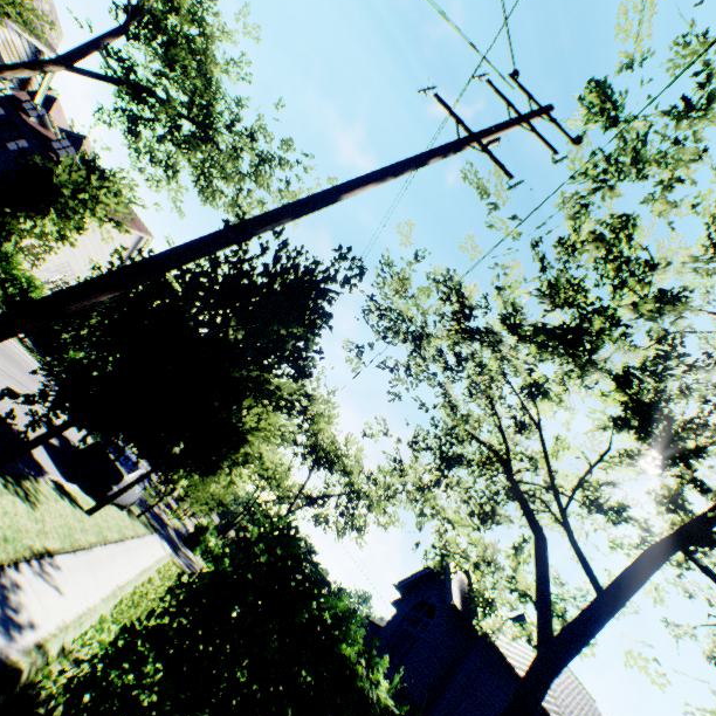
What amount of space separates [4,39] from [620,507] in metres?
36.7

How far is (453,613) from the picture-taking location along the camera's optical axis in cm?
1525

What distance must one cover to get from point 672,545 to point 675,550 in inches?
4.2

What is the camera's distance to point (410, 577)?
19.0 m

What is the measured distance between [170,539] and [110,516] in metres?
12.4

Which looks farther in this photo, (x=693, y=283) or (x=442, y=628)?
(x=442, y=628)

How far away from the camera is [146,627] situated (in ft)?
15.3

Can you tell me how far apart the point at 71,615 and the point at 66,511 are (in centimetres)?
376

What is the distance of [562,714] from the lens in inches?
602

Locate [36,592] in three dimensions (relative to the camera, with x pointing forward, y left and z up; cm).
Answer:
(557, 485, -352)

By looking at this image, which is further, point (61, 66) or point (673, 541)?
point (61, 66)

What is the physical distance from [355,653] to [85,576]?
6.23m

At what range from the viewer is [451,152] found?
6.22 metres

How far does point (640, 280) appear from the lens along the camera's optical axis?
834 centimetres

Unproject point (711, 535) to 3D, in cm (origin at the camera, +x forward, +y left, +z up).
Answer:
(667, -618, -309)

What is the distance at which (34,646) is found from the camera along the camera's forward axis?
4.73 metres

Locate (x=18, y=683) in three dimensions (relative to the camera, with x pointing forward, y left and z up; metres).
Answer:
(4.14, 3.81, -3.64)

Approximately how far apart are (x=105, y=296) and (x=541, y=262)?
6.45 meters

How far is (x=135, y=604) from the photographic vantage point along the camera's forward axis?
9447 millimetres

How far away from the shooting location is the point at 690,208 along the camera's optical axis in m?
7.52

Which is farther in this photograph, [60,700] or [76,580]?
[76,580]

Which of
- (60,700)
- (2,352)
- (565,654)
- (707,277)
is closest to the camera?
(60,700)

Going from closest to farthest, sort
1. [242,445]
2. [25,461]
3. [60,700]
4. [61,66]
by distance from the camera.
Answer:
[60,700] < [25,461] < [242,445] < [61,66]
